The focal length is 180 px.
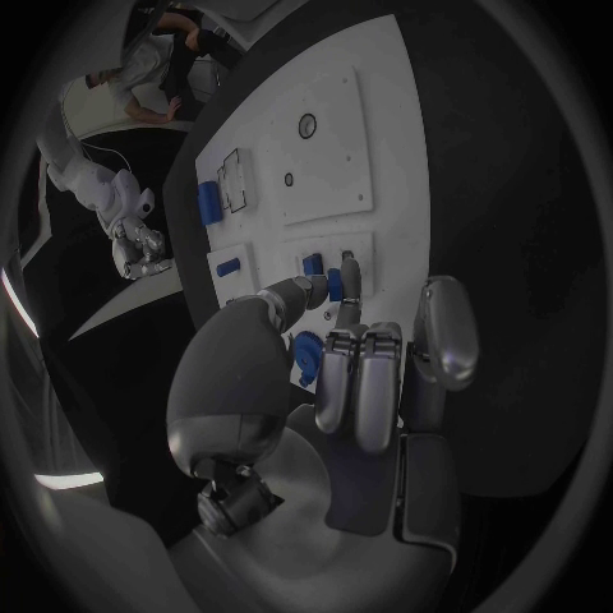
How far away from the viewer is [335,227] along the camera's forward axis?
0.548 feet

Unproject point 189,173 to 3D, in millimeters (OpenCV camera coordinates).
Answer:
(-289, -259, 311)

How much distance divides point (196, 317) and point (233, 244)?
394 millimetres

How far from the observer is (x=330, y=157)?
0.137 m

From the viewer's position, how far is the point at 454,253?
0.112m

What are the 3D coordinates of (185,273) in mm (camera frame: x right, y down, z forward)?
(-412, -88, 488)

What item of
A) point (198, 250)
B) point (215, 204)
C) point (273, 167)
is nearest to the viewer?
point (273, 167)

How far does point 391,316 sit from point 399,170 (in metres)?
0.110

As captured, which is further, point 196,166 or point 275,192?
point 196,166

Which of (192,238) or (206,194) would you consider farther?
(192,238)

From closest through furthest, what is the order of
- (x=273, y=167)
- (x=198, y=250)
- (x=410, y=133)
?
(x=410, y=133) → (x=273, y=167) → (x=198, y=250)

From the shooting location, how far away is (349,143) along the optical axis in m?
0.123

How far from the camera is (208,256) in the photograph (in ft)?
1.027

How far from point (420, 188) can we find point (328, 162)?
83mm

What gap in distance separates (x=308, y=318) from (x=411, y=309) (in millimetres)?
126

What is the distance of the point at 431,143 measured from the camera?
94 mm

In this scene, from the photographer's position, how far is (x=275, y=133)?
15.6 cm

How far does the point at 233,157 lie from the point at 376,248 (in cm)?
20.4

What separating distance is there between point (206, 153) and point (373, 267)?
338mm

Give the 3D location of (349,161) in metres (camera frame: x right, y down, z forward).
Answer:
(0.035, -0.102, 0.129)

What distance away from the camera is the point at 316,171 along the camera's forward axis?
0.488 feet

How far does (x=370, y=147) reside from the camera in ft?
0.395

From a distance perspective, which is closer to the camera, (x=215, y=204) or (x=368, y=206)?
(x=368, y=206)
